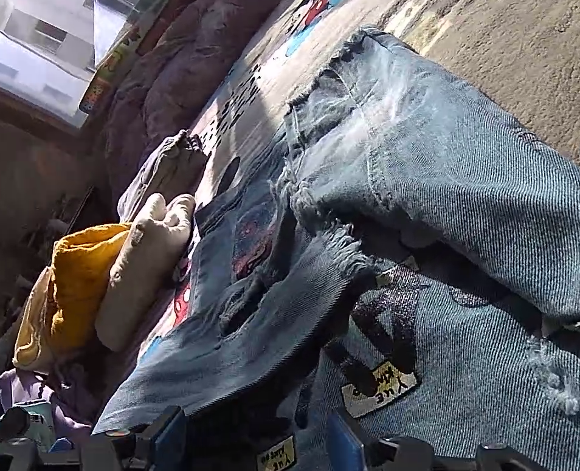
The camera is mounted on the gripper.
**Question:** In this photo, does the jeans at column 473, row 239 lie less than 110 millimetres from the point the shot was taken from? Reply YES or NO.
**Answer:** NO.

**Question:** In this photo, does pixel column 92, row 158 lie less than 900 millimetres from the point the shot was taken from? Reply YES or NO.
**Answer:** NO.

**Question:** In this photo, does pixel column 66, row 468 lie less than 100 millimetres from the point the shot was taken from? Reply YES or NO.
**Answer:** YES.

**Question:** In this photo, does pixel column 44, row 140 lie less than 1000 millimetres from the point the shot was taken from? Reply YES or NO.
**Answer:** NO.

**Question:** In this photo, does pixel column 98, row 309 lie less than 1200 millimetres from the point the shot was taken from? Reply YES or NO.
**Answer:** YES.

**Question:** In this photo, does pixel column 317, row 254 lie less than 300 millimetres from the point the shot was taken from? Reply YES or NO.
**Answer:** YES.

